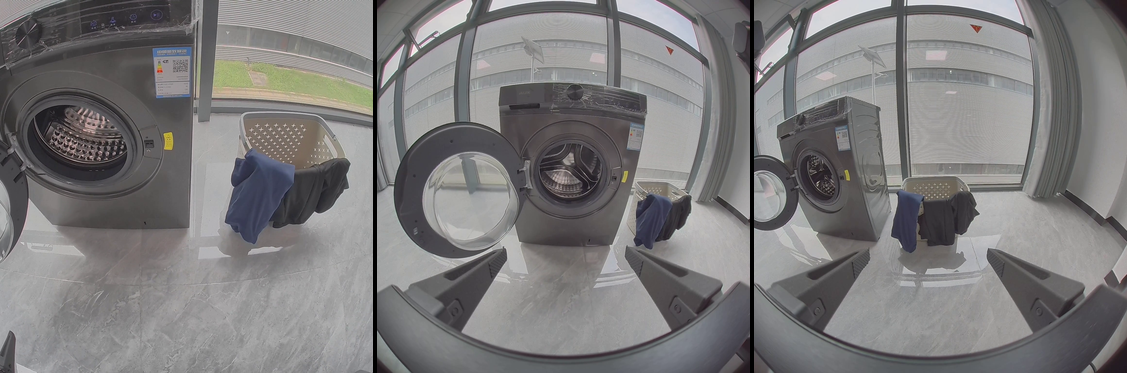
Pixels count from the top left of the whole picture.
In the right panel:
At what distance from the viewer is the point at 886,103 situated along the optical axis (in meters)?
0.99

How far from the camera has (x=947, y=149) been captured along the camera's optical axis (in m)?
1.29

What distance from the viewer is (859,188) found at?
1.769 feet

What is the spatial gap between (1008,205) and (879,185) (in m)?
1.18

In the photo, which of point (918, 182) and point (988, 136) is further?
point (988, 136)

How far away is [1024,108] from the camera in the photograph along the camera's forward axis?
116.4 centimetres

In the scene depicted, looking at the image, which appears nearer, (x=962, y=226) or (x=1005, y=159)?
(x=962, y=226)

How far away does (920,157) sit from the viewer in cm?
129.6

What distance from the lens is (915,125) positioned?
1147mm

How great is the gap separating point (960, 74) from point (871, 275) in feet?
5.62

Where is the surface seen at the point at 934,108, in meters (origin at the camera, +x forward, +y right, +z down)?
(1.099, -0.042, -0.753)

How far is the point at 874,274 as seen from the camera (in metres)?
0.53

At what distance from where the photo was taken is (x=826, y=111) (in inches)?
14.16

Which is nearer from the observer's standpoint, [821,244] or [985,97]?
[821,244]

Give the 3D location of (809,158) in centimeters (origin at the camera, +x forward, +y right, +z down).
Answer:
(51.5, -78.6, -17.5)

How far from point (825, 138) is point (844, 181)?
22.7 cm

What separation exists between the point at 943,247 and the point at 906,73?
1.48m
